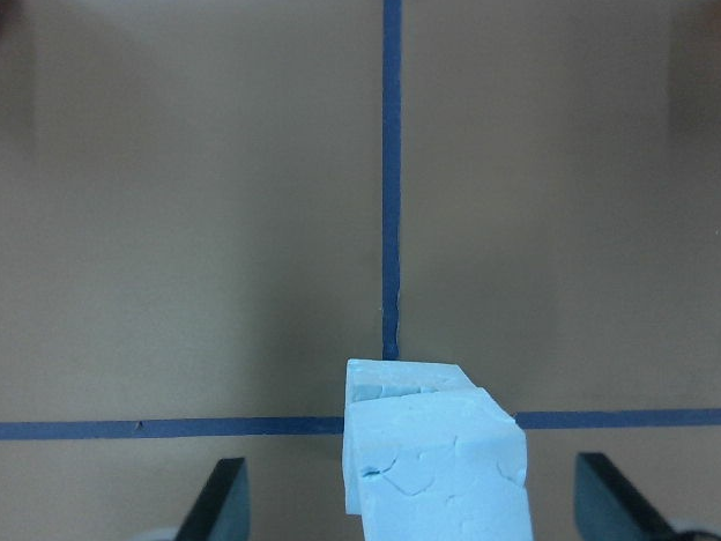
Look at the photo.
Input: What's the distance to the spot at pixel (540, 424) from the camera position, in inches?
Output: 12.6 in
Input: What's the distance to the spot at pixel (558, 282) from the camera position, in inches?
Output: 12.5 in
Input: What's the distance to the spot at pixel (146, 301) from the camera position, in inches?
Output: 12.1 in
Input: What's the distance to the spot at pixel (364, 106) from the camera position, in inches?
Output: 12.0 in
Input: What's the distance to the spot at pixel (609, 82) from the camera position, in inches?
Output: 12.2 in
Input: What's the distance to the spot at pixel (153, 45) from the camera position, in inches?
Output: 11.8 in
